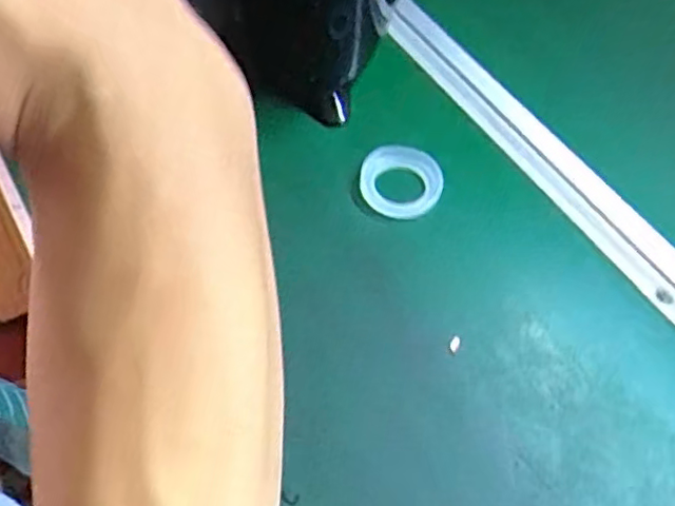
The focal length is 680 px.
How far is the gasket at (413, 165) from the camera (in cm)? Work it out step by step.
Endpoints: (358, 182), (444, 182)
Actual size ≈ 6.1 cm
Size in the image = 444 - 358 = 86 px
Depth = focal length × actual size / size in the image = 680 × 6.1 / 86 = 48.2 cm
